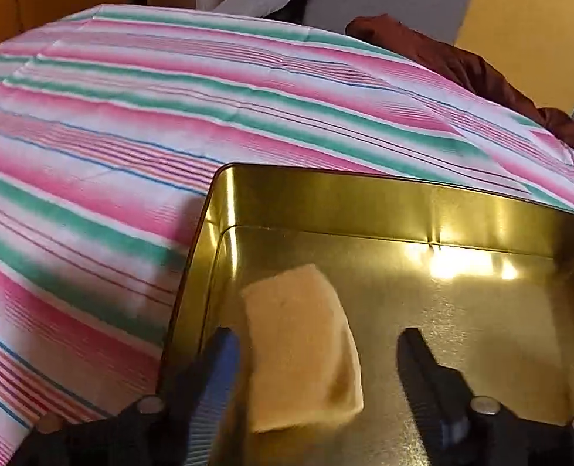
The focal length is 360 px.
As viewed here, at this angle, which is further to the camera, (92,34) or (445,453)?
(92,34)

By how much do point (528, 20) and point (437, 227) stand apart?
0.799m

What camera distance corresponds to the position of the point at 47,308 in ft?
0.577

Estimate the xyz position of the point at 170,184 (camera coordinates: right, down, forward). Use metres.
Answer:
(-0.080, -0.033, 0.238)

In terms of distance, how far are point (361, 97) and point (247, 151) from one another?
13.1 cm

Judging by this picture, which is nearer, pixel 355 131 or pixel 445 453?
pixel 445 453

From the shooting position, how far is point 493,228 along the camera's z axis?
8.15 inches

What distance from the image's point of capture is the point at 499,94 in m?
0.403

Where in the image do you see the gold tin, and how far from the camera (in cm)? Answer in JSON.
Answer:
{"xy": [442, 204], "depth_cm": 19.7}

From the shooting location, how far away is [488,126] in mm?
313

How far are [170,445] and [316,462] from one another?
0.104m

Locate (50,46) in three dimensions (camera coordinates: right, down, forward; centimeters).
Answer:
(-33.3, -25.7, 37.1)

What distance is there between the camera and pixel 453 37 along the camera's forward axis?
27.89 inches

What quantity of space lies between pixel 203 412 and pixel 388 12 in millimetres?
906

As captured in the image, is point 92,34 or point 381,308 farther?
point 92,34

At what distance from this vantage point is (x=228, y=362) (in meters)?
0.107

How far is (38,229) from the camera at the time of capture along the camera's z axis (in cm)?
20.7

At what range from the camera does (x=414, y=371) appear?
0.092m
